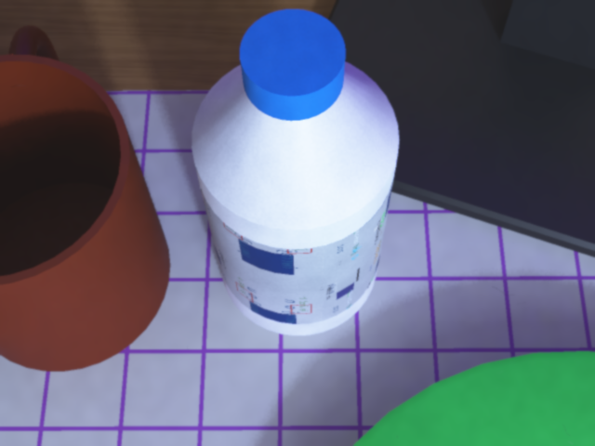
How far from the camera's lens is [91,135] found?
35.9cm

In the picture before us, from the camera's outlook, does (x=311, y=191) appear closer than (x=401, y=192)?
Yes

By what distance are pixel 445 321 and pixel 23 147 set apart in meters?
0.191

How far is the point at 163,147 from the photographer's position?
1.368ft

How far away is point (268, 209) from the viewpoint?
0.913ft

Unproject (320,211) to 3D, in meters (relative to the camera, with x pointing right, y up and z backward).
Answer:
(0.007, 0.004, -0.278)

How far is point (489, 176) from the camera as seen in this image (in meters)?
0.397

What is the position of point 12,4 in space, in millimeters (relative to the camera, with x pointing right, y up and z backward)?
(-145, 111, -454)

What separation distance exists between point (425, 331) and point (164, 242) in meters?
0.116

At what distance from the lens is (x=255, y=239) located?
294 mm

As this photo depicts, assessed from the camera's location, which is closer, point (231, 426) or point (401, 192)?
point (231, 426)

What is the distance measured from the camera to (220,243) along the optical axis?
1.066 ft

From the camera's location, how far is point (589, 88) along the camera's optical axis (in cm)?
41.6

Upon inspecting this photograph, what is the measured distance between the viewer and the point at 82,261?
0.969 ft

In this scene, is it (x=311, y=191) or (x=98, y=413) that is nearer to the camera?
(x=311, y=191)

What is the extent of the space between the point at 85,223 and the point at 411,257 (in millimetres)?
144

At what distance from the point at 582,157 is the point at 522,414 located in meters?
0.123

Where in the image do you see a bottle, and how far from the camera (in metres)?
(296, 175), 0.271 metres
